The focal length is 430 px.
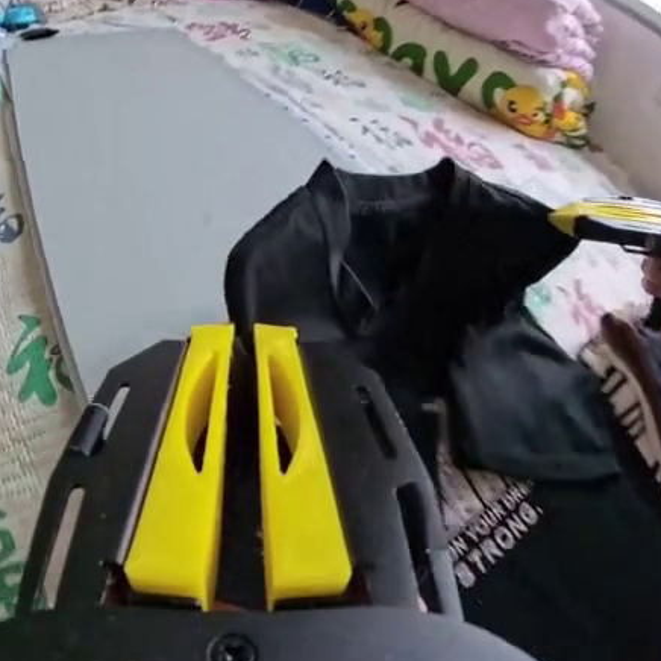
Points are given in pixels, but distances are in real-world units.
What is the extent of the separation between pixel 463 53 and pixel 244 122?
944 millimetres

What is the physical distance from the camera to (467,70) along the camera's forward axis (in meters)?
1.20

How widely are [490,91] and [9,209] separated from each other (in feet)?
4.37

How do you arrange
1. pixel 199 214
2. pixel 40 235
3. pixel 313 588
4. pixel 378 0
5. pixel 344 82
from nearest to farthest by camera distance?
pixel 313 588 < pixel 40 235 < pixel 199 214 < pixel 344 82 < pixel 378 0

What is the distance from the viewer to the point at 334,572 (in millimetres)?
63

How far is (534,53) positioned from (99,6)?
137.8cm

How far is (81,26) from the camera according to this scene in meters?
0.88

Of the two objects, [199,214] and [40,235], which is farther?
[199,214]

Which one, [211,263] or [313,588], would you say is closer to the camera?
[313,588]

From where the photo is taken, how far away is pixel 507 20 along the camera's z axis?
1.06m

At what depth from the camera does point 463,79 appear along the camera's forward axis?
3.999 ft

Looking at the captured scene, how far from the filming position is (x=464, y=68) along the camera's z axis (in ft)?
3.96

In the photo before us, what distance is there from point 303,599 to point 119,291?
1.314ft

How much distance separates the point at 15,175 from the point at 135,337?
364 mm

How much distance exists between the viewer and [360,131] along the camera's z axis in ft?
2.68

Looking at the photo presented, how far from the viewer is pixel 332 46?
122.7cm

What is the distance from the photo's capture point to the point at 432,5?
1.22 meters

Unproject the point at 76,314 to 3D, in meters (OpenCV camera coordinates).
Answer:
(-0.242, -0.015, 0.359)

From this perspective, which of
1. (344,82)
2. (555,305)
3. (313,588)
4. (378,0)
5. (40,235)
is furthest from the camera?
(378,0)

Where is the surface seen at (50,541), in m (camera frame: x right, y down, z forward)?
(-0.047, 0.038, 0.058)

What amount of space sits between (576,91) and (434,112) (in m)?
0.64

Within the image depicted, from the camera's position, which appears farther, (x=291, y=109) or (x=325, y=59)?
(x=325, y=59)

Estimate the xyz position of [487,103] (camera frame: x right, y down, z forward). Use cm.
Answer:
(52.2, -70.0, 120.9)
